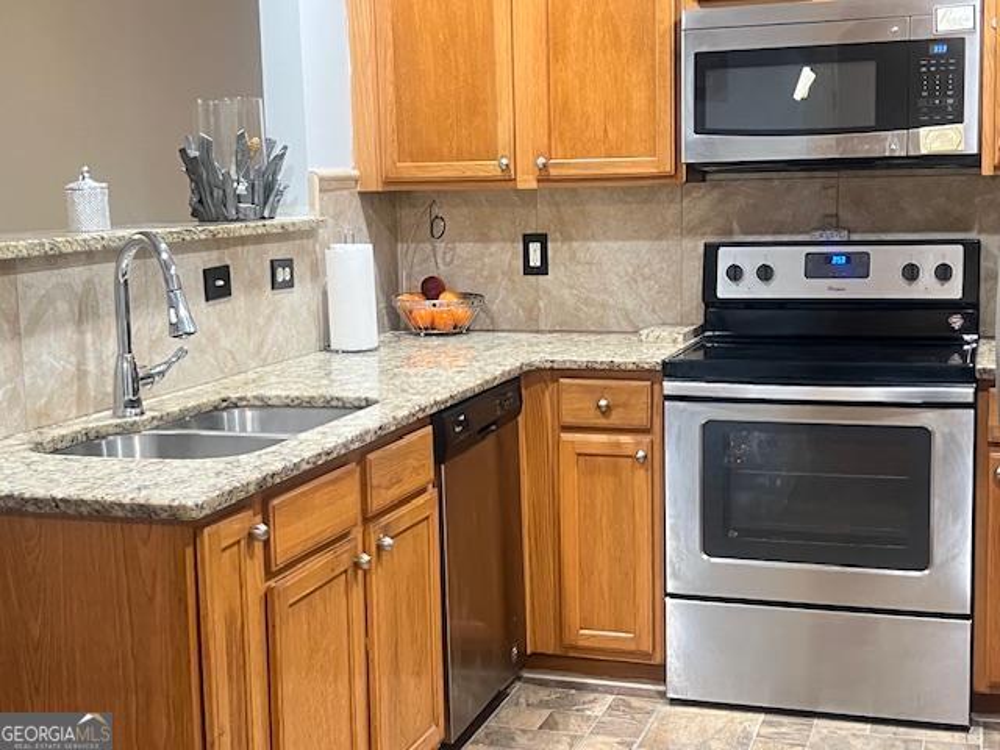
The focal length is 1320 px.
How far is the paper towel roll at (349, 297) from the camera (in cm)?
364.3
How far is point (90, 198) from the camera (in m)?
2.79
